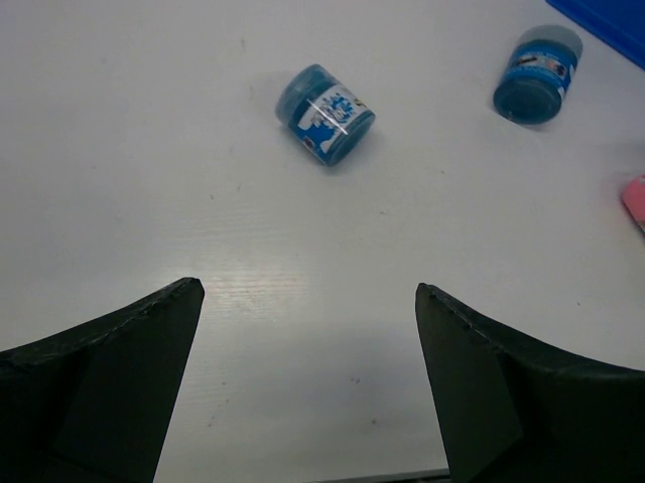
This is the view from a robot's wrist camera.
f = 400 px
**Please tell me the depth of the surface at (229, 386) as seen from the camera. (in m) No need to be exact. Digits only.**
0.35

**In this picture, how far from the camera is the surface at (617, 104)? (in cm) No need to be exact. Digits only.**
43

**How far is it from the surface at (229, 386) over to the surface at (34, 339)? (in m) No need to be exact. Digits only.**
0.18

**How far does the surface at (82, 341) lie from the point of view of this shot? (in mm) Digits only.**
85

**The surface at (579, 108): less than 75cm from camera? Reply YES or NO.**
YES.

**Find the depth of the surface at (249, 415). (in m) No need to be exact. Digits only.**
0.35

